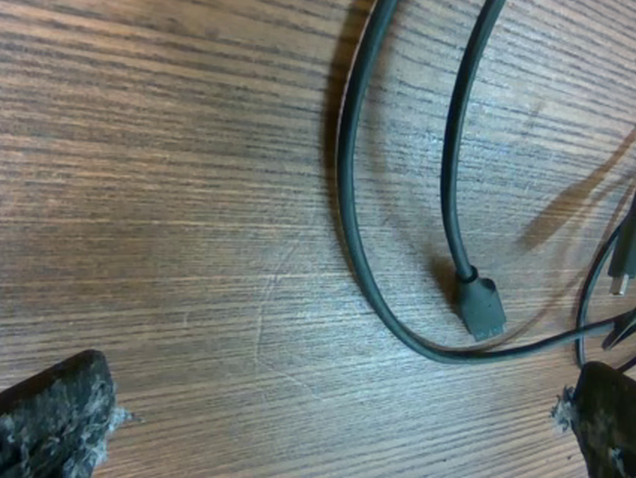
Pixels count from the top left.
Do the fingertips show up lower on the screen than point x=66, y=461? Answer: no
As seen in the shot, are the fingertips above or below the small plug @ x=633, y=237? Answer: below
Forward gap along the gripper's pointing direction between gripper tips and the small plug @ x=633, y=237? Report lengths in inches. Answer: 3.3 inches
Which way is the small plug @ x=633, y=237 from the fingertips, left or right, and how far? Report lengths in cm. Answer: right 10.4 centimeters
